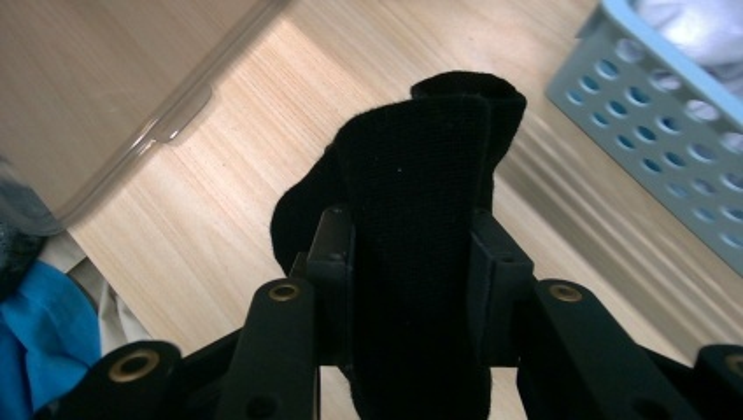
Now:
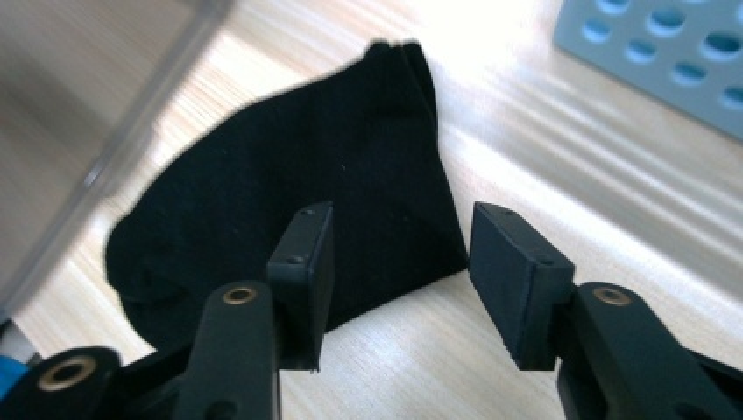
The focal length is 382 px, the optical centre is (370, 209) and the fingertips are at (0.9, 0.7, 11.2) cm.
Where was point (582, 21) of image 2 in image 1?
[567, 90]
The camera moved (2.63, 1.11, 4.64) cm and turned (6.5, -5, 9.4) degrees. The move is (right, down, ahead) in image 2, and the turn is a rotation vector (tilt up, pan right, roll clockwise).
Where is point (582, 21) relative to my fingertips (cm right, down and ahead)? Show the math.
In image 1: (567, 90)
Lens distortion: small
With the camera's turn undone = (567, 90) rotated by (-6.5, 5, -9.4) degrees = (584, 98)
Disparity in y = 98 - 21 = 77 px
Pixels from centre = 98 - 209 = -111 px
Depth = (focal length * move down - pixels from centre * move ahead) / disparity = (382 * 1.11 - (-111) * 4.64) / 77 = (424.02 - (-515.04)) / 77 = 939.06 / 77 = 12.2 cm
Right of the camera = (x - centre x) * depth / focal length = (582 - 370) * 12.2 / 382 = 6.8 cm
Down from the camera = (y - centre y) * depth / focal length = (21 - 209) * 12.2 / 382 = -6.0 cm
Offset = (right, down, depth) - fingertips = (6.8, -6.0, 12.2) - (0.9, 0.7, 11.2) = (5.9, -6.7, 1.0) cm
Would closing now pinch that exact spot? no
